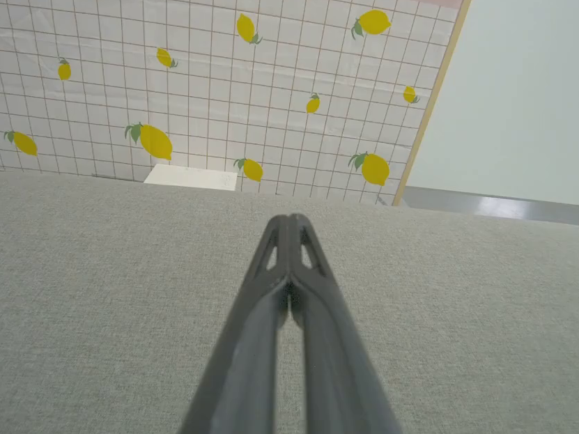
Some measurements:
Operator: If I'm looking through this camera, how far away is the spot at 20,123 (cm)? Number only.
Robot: 82.5
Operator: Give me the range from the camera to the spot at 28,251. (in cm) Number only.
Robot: 26.9
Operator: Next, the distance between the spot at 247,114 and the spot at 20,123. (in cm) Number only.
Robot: 59.1
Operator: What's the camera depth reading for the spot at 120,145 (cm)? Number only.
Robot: 87.4
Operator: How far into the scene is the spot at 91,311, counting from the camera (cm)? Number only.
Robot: 23.0
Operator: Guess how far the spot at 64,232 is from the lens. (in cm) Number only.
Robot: 29.8
